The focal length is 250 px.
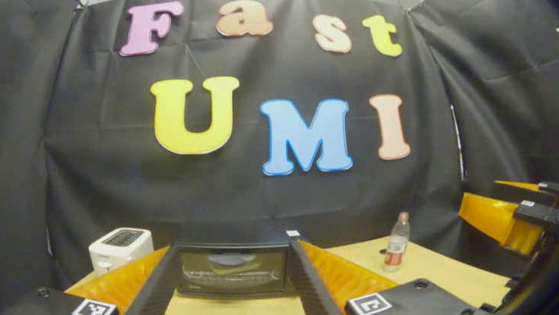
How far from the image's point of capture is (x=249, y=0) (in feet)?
3.19

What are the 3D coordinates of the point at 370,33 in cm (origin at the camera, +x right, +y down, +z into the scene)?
(52.7, -71.3, 107.3)

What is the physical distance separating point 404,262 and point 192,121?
1.00 meters

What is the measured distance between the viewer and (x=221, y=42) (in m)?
0.92

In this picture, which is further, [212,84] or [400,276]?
[212,84]

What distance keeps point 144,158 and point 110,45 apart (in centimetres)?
65.4

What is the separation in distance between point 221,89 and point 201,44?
10.86 inches

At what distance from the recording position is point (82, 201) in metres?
0.73

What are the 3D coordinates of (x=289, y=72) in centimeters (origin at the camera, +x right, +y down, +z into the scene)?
(5.4, -40.2, 96.6)

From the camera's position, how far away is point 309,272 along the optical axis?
0.12 metres

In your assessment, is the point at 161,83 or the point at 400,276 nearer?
the point at 400,276

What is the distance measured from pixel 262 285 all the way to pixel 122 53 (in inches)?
45.97

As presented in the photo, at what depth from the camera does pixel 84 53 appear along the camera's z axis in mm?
767

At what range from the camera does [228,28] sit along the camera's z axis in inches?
36.90

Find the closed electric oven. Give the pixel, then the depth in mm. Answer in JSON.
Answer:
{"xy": [233, 271], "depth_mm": 557}

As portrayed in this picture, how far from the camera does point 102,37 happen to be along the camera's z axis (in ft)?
2.61

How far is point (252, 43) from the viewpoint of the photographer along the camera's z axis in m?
0.95

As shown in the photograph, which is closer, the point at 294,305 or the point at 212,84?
the point at 294,305
